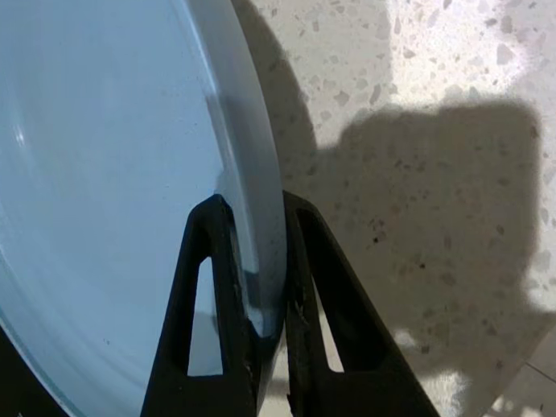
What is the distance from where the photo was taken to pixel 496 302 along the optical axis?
147 millimetres

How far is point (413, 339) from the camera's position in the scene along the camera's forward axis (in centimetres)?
15.6

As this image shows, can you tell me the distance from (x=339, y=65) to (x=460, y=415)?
0.106m

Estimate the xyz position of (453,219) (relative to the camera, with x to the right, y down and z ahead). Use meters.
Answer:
(0.047, 0.003, 0.150)

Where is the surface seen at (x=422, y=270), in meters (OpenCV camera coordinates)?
(0.040, 0.018, 0.154)

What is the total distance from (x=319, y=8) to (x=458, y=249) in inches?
3.17

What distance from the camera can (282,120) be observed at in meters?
0.168

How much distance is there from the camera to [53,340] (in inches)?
8.07

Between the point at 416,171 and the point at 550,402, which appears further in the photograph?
the point at 550,402

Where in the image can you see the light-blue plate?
(70,169)

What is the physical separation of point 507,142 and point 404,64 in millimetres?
34

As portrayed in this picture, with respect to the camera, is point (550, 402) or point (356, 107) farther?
point (550, 402)

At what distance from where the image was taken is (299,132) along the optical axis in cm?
16.6

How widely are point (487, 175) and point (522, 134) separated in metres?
0.013

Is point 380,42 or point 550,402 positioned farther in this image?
point 550,402

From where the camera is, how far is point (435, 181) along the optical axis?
0.151 m

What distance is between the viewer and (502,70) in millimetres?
144

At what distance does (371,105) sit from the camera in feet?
0.516
